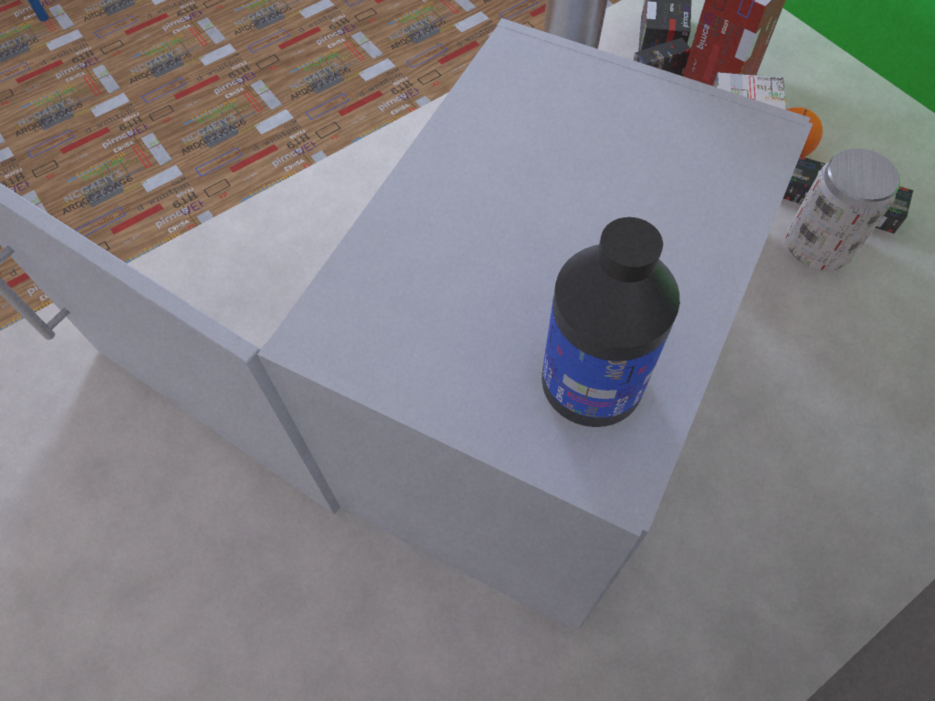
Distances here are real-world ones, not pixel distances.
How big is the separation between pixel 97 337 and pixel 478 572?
48.1cm

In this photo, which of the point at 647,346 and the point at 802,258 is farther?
the point at 802,258

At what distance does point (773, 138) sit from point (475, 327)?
290mm

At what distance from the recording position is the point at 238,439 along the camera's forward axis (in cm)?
79.9

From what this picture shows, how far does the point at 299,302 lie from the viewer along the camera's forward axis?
1.746 ft

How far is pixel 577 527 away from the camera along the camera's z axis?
1.604 feet

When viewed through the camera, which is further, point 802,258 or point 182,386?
point 802,258

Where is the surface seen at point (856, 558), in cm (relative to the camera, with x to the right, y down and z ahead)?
(40.1, 21.4, 78.5)

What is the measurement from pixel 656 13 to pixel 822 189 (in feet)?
1.27

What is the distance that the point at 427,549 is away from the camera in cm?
77.7

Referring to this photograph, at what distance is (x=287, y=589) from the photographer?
2.560ft

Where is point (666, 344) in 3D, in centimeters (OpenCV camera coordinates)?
(13.3, -0.4, 51.1)

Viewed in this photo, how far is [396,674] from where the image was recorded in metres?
0.74

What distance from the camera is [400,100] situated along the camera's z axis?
6.631 ft

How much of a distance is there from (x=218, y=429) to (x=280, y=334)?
1.162 feet

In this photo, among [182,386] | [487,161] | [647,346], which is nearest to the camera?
[647,346]

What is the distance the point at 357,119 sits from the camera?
199.2 cm

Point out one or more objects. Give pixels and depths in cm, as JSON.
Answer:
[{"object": "jar", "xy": [842, 208], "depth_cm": 85.8}]
